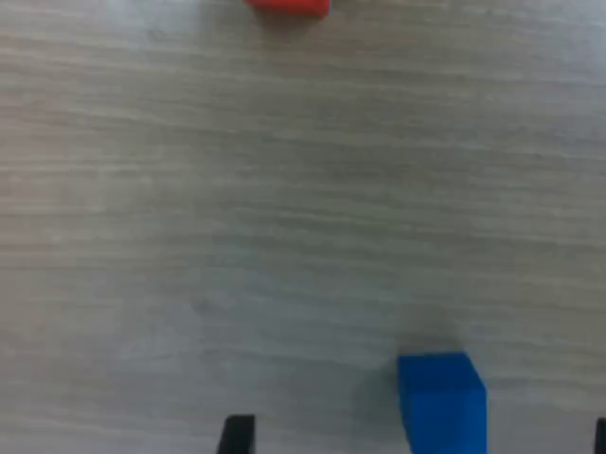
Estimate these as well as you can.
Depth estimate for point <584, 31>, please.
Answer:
Around 18.6 cm
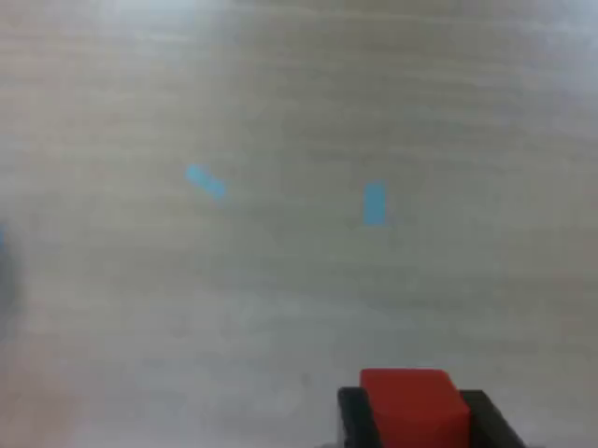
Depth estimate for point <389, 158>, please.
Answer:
Around 29.9 cm
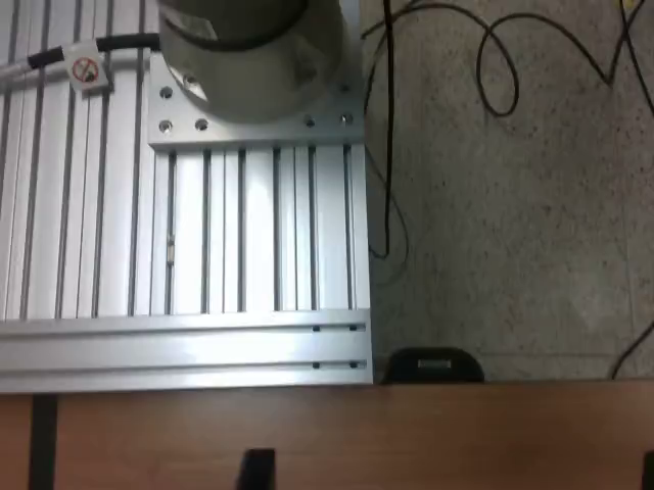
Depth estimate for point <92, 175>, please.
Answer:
Around 53.9 cm
